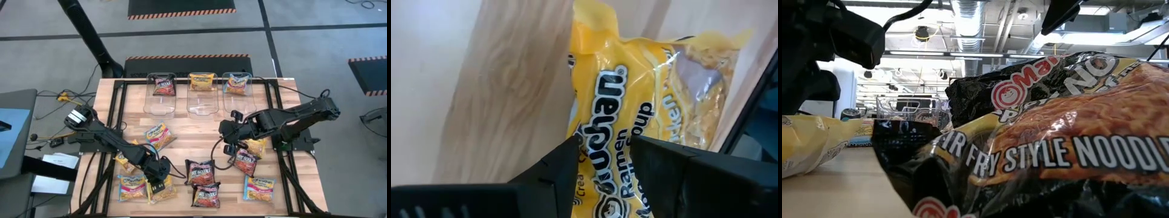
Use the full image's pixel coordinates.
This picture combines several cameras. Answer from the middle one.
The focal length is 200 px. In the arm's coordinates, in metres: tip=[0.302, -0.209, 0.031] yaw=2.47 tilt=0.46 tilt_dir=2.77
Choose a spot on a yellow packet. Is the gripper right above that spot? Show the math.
Yellow packet: pixel (633, 115)
Going straight down, the gripper lands at: (604, 145)
Gap right in the image ≈ 0.009 m
Gap up in the image ≈ 0.020 m
Image right, in the arm's axes = (cos(yaw), sin(yaw)) = (cos(2.47), sin(2.47)) = (-0.783, 0.622)
Image up, in the arm's axes = (-sin(yaw), cos(yaw)) = (-0.622, -0.783)
Move = gap right * image right + gap up * image up = 0.009 * (-0.783, 0.622) + 0.020 * (-0.622, -0.783) = (-0.019, -0.010) m
Target = tip + move = (0.302, -0.209) + (-0.019, -0.010) = (0.283, -0.219) m
Length of the move = sqrt((-0.019)^2 + (-0.010)^2) = 0.021 m
Lined up (within 0.02 m)? 0.021 >= 0.02, so no
